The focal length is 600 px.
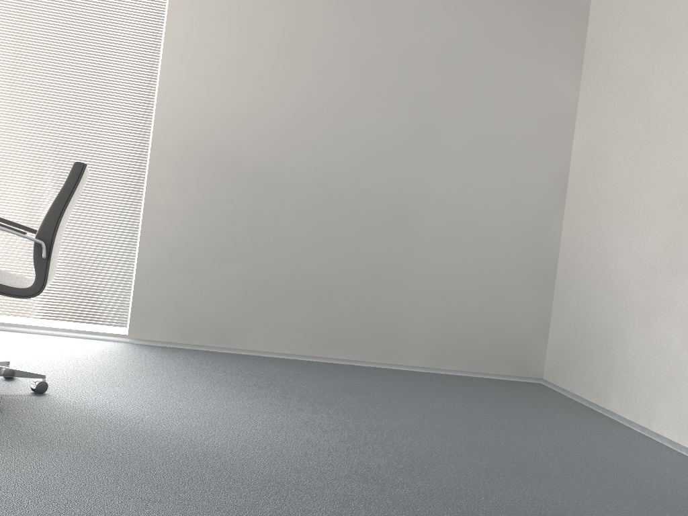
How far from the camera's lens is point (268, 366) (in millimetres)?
3921

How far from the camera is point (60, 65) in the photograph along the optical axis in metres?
4.11

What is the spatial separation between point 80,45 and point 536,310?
3.82m

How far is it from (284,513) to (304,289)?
2.58m

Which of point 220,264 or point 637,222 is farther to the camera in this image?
point 220,264

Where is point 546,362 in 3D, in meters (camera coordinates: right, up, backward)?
(1.56, -0.80, -4.57)

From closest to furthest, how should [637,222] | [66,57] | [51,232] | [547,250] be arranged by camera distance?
[51,232] → [637,222] → [66,57] → [547,250]

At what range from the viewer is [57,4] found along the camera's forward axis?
410cm

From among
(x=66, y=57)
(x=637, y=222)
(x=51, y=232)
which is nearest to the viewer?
(x=51, y=232)

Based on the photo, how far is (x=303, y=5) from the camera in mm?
4265

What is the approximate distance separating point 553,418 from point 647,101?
205cm

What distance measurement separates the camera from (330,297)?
4.34 m

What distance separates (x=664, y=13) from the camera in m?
3.67

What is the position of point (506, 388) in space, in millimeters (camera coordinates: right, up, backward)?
(1142, -916, -4177)

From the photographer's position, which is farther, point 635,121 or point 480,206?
point 480,206

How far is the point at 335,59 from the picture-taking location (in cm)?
431

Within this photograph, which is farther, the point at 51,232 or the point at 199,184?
the point at 199,184

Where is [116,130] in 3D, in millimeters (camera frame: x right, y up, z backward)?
(-1593, 896, -4172)

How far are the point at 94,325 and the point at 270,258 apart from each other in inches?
52.8

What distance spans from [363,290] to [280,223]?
0.78 meters

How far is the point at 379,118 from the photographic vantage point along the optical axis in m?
4.36

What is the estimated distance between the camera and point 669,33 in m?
3.60

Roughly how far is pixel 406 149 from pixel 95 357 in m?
2.54
